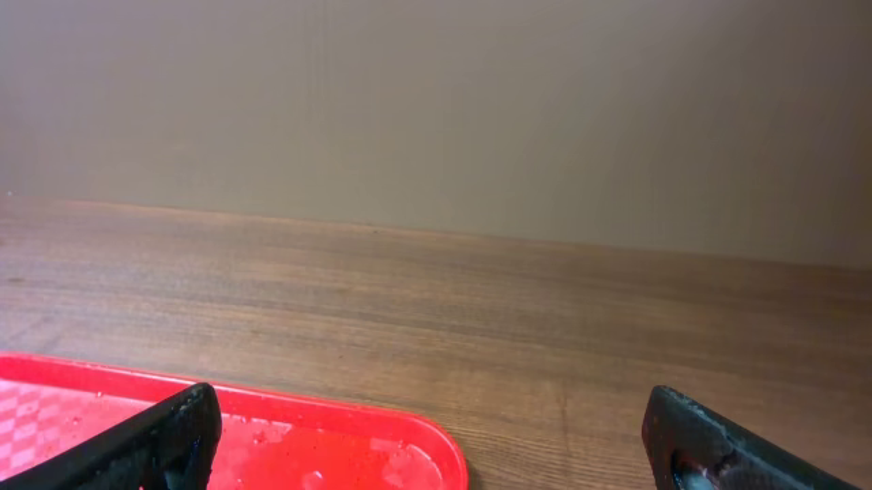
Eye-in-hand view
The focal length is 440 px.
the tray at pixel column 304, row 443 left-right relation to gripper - left
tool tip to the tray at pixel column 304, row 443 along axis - 0.143 meters
